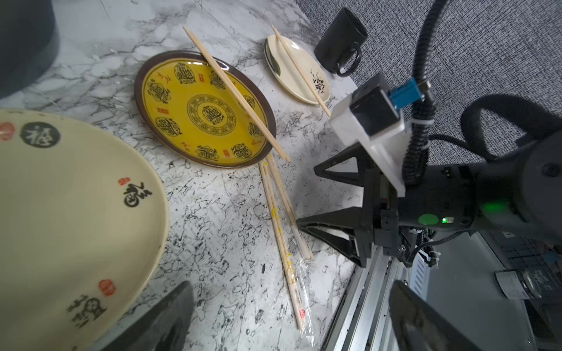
Input: Which side, left or right, should the arm veer to deliberately nudge the yellow patterned plate seen at [192, 112]?
Output: left
Input: Suppose the image is cut down the middle and the two halves trade places. Would the part of the cream plate seen at [85, 221] then sit in the right-hand half?
Output: yes
